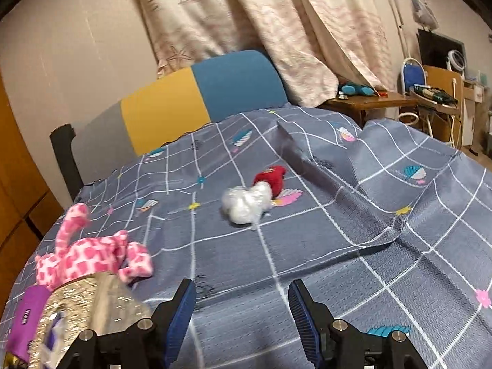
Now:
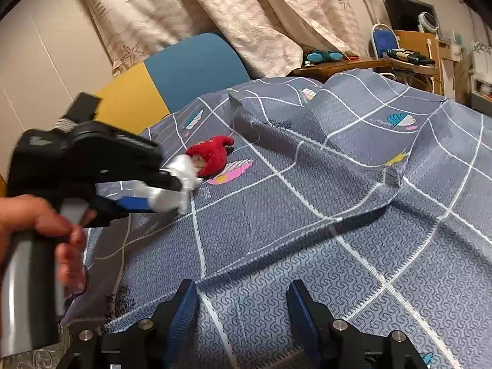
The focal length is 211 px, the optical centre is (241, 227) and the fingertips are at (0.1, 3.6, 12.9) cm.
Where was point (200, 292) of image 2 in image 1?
[271, 284]
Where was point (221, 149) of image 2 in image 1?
[280, 179]
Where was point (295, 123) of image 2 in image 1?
[336, 167]
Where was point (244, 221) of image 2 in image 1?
[300, 238]
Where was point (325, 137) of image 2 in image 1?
[357, 183]
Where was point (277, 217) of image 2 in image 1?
[323, 239]
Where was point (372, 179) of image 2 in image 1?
[386, 223]
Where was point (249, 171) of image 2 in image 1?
[300, 200]
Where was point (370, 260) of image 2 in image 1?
[378, 272]
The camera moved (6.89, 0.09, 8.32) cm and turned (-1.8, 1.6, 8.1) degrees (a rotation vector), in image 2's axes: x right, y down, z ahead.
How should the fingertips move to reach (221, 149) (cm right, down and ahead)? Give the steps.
In image 1: (280, 179)
Lens distortion: small
Corrected for the turn = (280, 179) rotated by (1.8, -1.6, -8.1) degrees = (267, 168)
Shift in x = 267 - 221 = 46 px
Pixels from centre = 267 - 241 = 26 px
Depth = (focal length × move right - pixels from centre × move ahead) / shift = (211 × 6.89 - 26 × 8.32) / 46 = (1453.79 - 216.32) / 46 = 1237.47 / 46 = 26.9 cm
Right of the camera ≈ -2.6 cm
Down from the camera ≈ -10.5 cm
Offset = (right, down, depth) - fingertips = (-2.6, -10.5, 26.9) - (0.1, 3.6, 12.9) = (-2.7, -14.1, 14.0) cm
Would closing now pinch that exact spot? no
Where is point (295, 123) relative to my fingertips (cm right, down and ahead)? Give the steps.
In image 1: (336, 167)
Lens distortion: too large to triangulate
Depth by eye ≈ 26.6 cm
Right of the camera ≈ 7.6 cm
Down from the camera ≈ -14.7 cm
Offset = (right, down, depth) - fingertips = (7.6, -14.7, 26.6) - (0.1, 3.6, 12.9) = (7.5, -18.3, 13.7) cm
Would closing now pinch that exact spot? no
